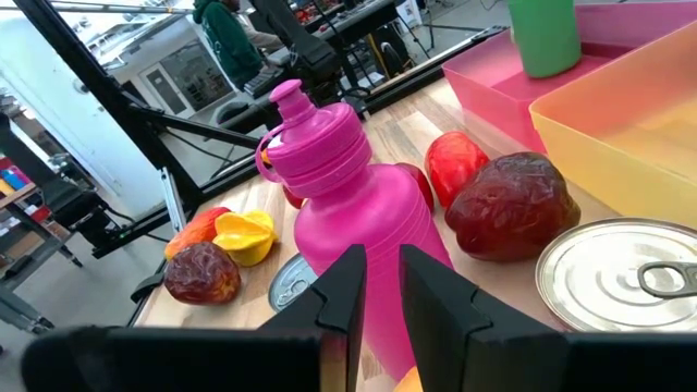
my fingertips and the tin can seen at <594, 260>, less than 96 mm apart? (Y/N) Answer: N
